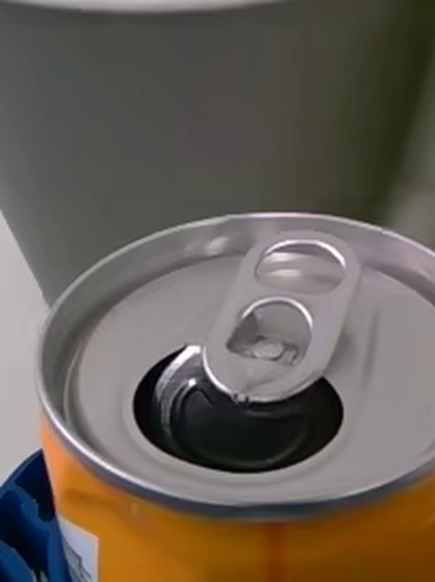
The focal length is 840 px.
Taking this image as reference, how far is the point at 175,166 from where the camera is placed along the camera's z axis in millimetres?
227

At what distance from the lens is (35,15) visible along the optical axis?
188 mm

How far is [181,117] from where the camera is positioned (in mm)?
211

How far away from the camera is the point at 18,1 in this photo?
0.19 metres

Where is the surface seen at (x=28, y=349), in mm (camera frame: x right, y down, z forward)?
(-86, 25, 398)

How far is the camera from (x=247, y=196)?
0.787ft

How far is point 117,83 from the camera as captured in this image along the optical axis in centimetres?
20.2

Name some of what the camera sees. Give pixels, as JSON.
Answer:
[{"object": "can", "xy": [272, 483]}]

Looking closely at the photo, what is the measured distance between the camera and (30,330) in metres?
0.40

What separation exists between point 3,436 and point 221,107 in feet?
0.71

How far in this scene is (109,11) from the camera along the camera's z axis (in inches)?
7.21

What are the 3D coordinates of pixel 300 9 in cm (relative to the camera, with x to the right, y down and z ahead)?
(1.9, -6.5, 18.6)
